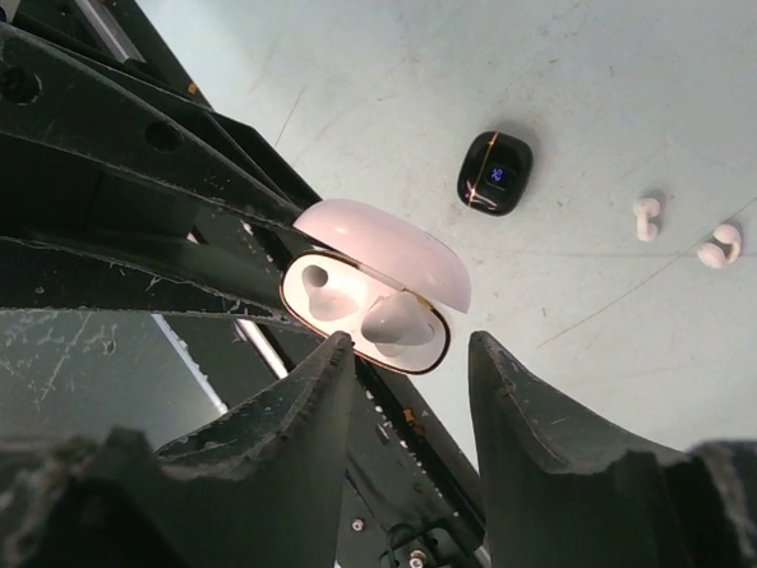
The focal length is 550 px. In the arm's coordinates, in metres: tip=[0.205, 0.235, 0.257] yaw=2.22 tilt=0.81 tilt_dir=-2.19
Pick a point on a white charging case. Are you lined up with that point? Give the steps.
White charging case: at (368, 289)
Going straight down, the gripper lands at: (416, 334)
Gap right in the image ≈ -0.013 m
Gap up in the image ≈ 0.012 m
Image right, in the arm's axes = (cos(yaw), sin(yaw)) = (cos(2.22), sin(2.22)) = (-0.605, 0.797)
Image up, in the arm's axes = (-sin(yaw), cos(yaw)) = (-0.797, -0.605)
Move = gap right × image right + gap up × image up = -0.013 × (-0.605, 0.797) + 0.012 × (-0.797, -0.605) = (-0.002, -0.018) m
New position = tip + move = (0.205, 0.235) + (-0.002, -0.018) = (0.203, 0.217) m
Distance to move = √((-0.002)² + (-0.018)²) = 0.018 m
Lined up (within 0.02 m)? 0.018 < 0.02, so yes
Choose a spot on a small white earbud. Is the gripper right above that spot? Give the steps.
Small white earbud: at (645, 208)
Going straight down, the gripper lands at: (416, 334)
Gap right in the image ≈ 0.080 m
Gap up in the image ≈ 0.035 m
Image right, in the arm's axes = (cos(yaw), sin(yaw)) = (cos(2.22), sin(2.22)) = (-0.605, 0.797)
Image up, in the arm's axes = (-sin(yaw), cos(yaw)) = (-0.797, -0.605)
Move = gap right × image right + gap up × image up = 0.080 × (-0.605, 0.797) + 0.035 × (-0.797, -0.605) = (-0.076, 0.043) m
New position = tip + move = (0.205, 0.235) + (-0.076, 0.043) = (0.129, 0.278) m
Distance to move = √((-0.076)² + 0.043²) = 0.087 m
Lined up (within 0.02 m)? 0.087 ≥ 0.02, so no
